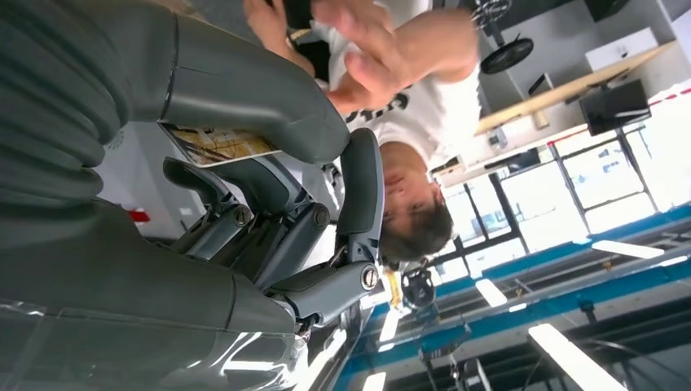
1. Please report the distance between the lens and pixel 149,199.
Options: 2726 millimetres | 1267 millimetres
1267 millimetres
